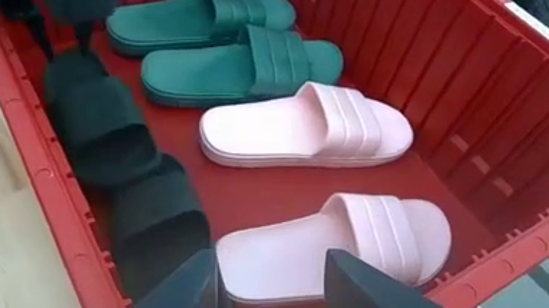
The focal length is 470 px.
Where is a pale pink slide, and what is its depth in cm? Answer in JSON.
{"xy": [324, 129], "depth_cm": 51.6}
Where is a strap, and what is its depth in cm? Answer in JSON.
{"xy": [275, 46], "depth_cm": 57.3}
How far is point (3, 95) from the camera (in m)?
0.311
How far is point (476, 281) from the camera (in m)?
0.267
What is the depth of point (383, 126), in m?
0.553
